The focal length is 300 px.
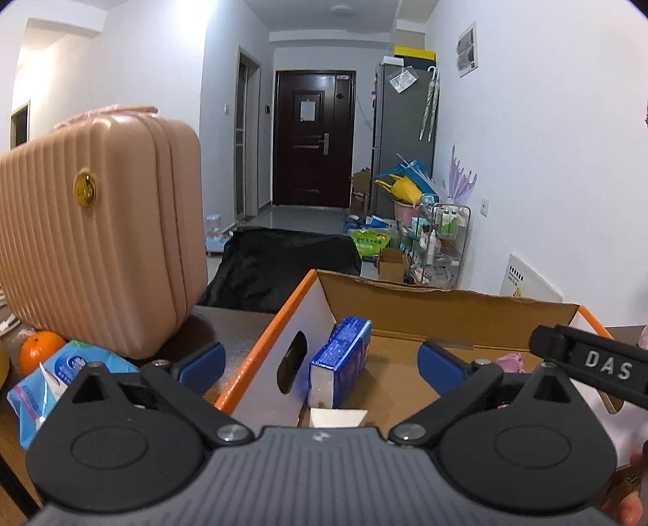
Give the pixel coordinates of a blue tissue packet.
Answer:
(61, 376)

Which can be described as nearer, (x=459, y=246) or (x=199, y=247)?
(x=199, y=247)

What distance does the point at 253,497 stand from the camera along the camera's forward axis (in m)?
0.040

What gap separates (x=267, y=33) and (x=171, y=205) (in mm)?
4450

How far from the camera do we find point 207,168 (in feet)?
7.990

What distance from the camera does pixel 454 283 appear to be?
1830 mm

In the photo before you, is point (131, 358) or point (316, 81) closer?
point (131, 358)

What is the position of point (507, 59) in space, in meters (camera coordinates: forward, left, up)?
(0.994, -0.902, 1.029)

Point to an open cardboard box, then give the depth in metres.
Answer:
(446, 307), 0.301 metres

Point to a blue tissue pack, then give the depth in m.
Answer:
[342,360], 0.214 m

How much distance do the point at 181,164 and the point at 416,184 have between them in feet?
7.280

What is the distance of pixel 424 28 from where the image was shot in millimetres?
2412

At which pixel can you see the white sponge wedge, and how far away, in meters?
[338, 416], 0.203 meters

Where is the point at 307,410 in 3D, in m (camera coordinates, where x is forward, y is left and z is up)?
(0.230, 0.013, -0.115)

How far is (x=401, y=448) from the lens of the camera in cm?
5.4

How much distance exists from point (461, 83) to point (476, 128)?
0.461m

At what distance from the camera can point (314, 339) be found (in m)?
0.283

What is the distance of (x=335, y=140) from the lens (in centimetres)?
412.5

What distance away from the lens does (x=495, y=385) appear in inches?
3.11

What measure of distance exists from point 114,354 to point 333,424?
20.3 centimetres

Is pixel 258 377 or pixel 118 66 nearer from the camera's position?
pixel 258 377

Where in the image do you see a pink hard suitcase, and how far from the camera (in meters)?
(101, 230), 0.191 meters
